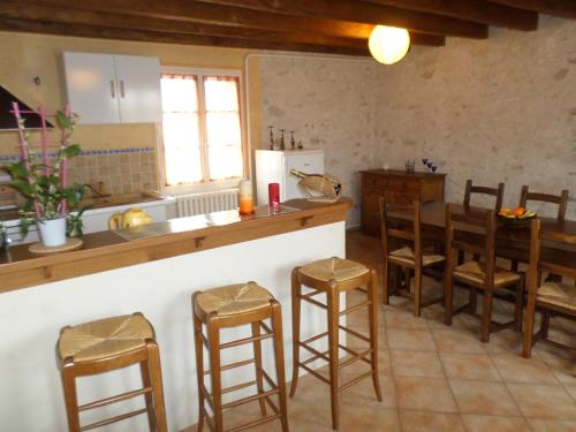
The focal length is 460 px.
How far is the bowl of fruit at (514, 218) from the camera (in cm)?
347.1
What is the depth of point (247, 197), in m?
2.613
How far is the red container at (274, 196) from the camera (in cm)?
276.6
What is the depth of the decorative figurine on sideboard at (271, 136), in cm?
577.3
